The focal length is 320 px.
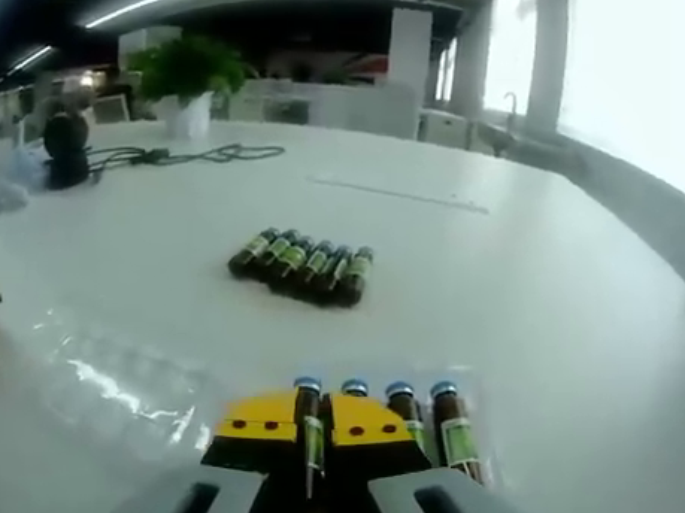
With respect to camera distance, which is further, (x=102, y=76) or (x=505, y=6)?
(x=102, y=76)

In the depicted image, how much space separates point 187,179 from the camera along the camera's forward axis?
45.7cm

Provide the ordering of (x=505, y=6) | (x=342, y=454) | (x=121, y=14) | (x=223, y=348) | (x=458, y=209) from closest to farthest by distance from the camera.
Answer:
(x=342, y=454), (x=223, y=348), (x=458, y=209), (x=505, y=6), (x=121, y=14)

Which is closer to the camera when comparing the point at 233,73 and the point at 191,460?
the point at 191,460

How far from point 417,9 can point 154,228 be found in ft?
17.424

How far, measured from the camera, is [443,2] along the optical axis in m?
3.318

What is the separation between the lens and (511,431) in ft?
0.478

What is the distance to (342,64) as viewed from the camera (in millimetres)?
4366

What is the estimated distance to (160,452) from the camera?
0.115m

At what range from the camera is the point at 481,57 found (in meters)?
3.173

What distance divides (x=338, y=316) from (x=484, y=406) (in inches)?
4.73

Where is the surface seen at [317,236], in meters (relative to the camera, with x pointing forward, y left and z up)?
(0.331, 0.027, 0.021)

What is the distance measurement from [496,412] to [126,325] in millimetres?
253

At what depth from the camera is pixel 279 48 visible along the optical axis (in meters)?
4.219

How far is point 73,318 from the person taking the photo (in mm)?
175

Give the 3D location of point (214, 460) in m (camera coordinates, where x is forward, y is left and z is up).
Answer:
(0.063, 0.032, -0.053)

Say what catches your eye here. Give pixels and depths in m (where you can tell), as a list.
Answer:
- white table (546, 260): 0.334 m
- potted plant (185, 73): 0.635 m
- clear plastic tray (121, 386)
- black cable (161, 155)

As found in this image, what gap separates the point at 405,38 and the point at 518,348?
527.9cm
